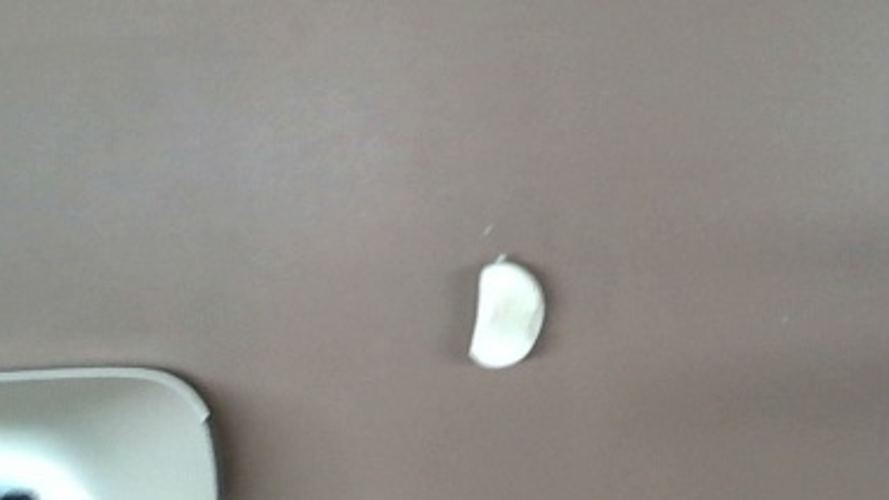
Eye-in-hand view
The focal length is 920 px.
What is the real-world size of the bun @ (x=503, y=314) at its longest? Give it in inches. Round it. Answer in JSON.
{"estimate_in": 3}
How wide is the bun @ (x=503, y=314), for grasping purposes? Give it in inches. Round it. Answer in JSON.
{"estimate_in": 2}
